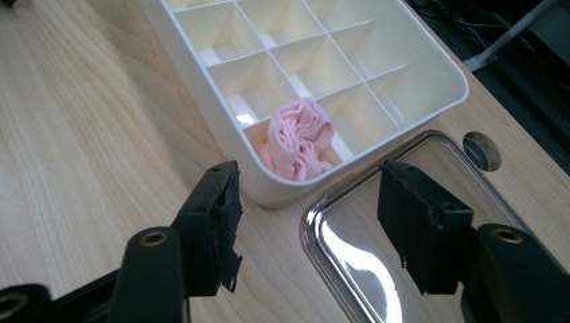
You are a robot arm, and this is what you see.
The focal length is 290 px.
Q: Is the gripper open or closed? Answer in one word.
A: Open
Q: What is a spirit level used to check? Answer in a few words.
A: Whether a surface is level
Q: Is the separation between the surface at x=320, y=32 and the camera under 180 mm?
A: no
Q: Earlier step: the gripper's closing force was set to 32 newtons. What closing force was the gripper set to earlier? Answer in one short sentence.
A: The closing force was set to 32 newtons.
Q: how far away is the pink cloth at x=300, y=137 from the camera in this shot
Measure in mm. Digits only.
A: 214
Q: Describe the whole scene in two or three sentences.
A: Two black gripper fingers reach in from the bottom of the view over a light wood-grain table. A white box split into compartments sits on the table with a rolled pink cloth in its near corner. Next to it is a shiny metal tray, and there is a round hole in the tabletop near the right side.
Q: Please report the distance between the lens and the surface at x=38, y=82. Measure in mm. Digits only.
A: 229
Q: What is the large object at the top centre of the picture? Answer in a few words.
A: A white divided storage box
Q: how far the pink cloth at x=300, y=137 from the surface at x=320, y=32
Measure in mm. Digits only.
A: 116
